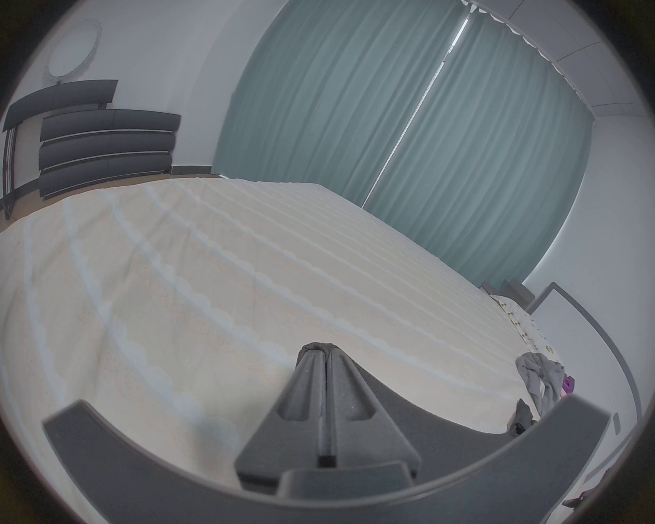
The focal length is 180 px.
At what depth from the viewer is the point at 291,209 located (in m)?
0.47

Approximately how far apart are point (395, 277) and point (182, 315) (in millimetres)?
404

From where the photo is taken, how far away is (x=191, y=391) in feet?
0.28

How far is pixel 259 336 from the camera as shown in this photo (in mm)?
149

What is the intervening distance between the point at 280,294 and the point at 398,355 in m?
0.17

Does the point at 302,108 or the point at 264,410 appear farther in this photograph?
the point at 302,108

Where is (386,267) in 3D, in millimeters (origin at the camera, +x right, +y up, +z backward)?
(149, -14, -434)

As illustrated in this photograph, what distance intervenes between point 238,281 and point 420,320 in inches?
12.31

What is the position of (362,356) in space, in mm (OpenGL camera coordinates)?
(39, -105, -181)

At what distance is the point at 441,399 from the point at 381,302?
17.4cm

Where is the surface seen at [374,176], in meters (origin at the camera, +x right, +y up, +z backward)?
(0.352, 0.641, -1.231)

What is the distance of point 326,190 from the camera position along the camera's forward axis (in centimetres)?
103.6

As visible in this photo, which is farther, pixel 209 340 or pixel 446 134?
pixel 446 134

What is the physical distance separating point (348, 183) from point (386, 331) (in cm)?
128.8

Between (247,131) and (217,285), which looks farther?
(247,131)

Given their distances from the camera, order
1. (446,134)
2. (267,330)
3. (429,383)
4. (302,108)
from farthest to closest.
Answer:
1. (302,108)
2. (446,134)
3. (429,383)
4. (267,330)

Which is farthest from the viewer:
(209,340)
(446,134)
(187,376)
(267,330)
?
(446,134)

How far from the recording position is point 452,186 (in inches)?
42.50

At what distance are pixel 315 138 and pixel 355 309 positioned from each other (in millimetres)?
1457

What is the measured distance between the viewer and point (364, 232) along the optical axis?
622mm

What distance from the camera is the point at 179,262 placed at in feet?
0.54

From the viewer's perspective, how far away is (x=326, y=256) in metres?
0.34

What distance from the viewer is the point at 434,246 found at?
50.85 inches
